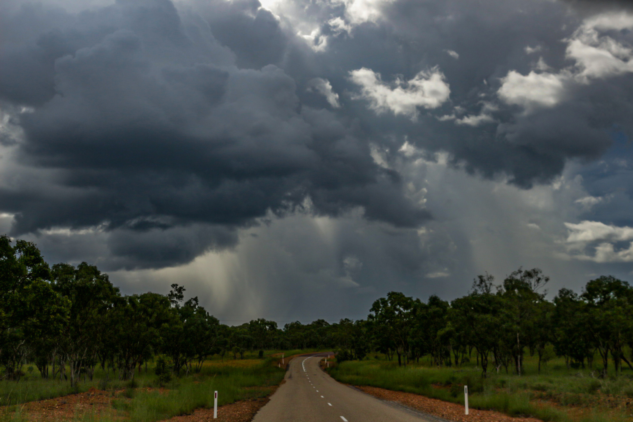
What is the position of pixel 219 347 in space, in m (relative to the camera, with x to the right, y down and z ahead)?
(-15.69, 22.16, 66.38)

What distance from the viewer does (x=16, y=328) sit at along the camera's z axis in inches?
1641

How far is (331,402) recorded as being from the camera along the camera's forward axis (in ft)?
80.6

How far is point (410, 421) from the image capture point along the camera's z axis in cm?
1686

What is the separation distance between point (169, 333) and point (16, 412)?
3192 cm

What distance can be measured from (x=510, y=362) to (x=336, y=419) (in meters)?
60.2

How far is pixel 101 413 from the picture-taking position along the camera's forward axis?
61.9 ft

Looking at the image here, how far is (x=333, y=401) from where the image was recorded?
25297 millimetres

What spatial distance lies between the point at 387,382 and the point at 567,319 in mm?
24503

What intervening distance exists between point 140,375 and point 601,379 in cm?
5215

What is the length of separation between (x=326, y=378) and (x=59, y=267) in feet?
114

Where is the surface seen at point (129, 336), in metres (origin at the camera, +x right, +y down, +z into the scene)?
(-18.51, 12.43, 40.59)

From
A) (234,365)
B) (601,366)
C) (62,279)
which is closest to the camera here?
(62,279)

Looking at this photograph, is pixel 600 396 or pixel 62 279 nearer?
pixel 600 396

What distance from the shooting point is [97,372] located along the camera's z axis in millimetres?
69438

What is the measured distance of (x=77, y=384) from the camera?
102ft

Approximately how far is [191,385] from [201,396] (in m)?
8.28

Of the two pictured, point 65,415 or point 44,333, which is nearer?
point 65,415

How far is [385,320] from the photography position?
6397 cm

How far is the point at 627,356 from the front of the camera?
59.8 metres

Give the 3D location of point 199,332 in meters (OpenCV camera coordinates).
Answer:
(-14.22, 14.79, 49.72)

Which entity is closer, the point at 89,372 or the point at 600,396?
the point at 600,396

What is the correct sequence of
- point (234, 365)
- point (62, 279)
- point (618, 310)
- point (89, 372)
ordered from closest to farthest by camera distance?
point (62, 279)
point (618, 310)
point (89, 372)
point (234, 365)
